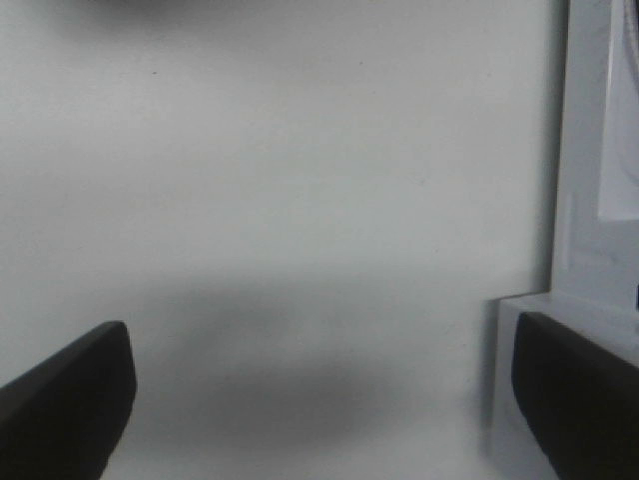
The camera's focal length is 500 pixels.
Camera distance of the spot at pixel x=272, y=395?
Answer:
25.7 cm or so.
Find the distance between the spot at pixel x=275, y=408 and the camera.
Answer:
About 25.9 cm from the camera.
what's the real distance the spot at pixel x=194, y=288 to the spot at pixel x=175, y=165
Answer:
About 5.9 cm.
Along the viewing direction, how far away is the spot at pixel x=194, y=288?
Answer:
Around 23.9 cm.
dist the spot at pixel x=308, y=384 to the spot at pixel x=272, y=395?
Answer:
1.9 cm or so.
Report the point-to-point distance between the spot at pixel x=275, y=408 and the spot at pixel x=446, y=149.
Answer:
Looks like 16.3 cm.
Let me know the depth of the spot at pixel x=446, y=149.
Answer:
Somewhere near 26.7 cm.
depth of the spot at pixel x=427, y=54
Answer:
That's 25.8 cm.
